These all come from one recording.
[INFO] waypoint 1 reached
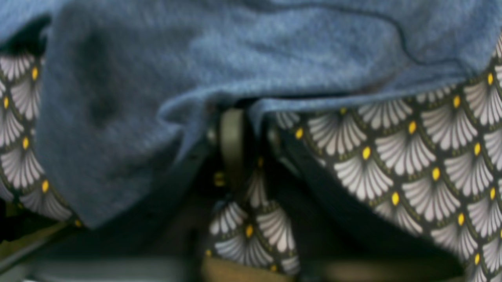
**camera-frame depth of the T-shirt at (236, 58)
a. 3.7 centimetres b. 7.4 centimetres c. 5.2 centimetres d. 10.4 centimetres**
d

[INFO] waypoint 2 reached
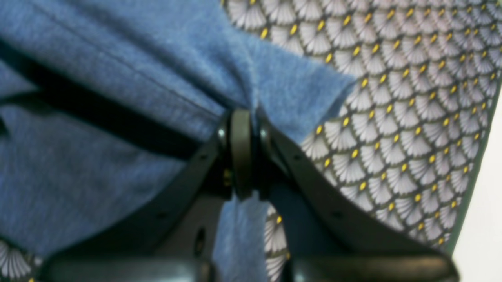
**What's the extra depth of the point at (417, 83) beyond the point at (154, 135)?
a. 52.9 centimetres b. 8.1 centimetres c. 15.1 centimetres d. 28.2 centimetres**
b

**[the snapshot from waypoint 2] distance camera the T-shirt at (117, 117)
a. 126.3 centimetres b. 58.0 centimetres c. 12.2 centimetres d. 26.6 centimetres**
c

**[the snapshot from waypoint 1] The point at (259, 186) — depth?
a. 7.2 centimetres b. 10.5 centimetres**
b

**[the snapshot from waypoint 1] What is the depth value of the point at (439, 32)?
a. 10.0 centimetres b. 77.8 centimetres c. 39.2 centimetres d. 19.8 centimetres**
a

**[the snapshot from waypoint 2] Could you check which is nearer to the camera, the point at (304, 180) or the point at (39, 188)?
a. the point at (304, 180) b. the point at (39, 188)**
a

